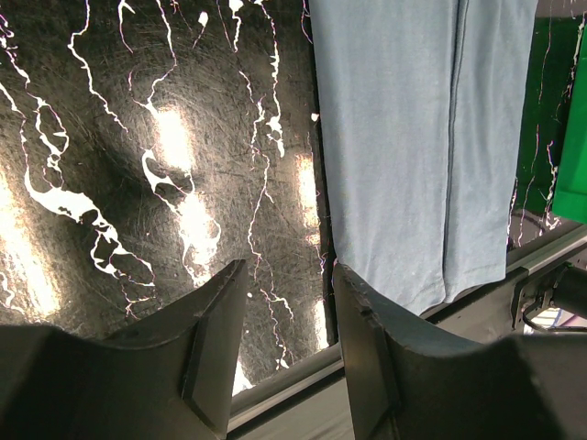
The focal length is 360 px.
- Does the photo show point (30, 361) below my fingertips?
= yes
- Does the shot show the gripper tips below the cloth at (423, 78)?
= yes
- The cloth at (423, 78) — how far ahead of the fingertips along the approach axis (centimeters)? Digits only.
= 18
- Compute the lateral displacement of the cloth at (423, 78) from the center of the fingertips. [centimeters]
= right 10
